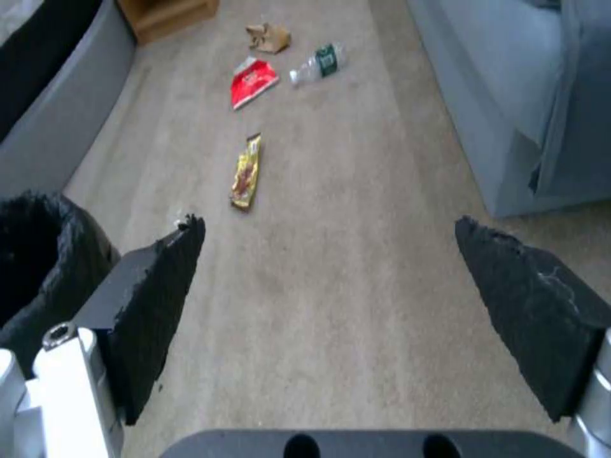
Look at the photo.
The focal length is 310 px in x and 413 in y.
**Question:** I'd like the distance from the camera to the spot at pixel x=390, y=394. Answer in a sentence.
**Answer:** By my estimate, the spot at pixel x=390, y=394 is 49.2 cm from the camera.

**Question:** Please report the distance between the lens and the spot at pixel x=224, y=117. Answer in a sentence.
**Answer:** The z-distance from the camera to the spot at pixel x=224, y=117 is 101.5 cm.

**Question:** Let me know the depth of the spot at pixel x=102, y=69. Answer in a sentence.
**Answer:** By my estimate, the spot at pixel x=102, y=69 is 124.1 cm from the camera.

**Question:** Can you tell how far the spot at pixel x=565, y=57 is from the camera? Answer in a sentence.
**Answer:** The distance from the camera to the spot at pixel x=565, y=57 comes out to 34.4 cm.

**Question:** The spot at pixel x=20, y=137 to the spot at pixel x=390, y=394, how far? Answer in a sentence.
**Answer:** A straight line from the spot at pixel x=20, y=137 to the spot at pixel x=390, y=394 would be 118.5 cm long.

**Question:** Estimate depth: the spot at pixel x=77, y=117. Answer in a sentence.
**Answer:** Measured from the camera, the spot at pixel x=77, y=117 is 111.7 cm away.

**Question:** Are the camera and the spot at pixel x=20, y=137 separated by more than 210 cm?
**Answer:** No.

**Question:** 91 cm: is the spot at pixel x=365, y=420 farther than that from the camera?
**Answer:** No.

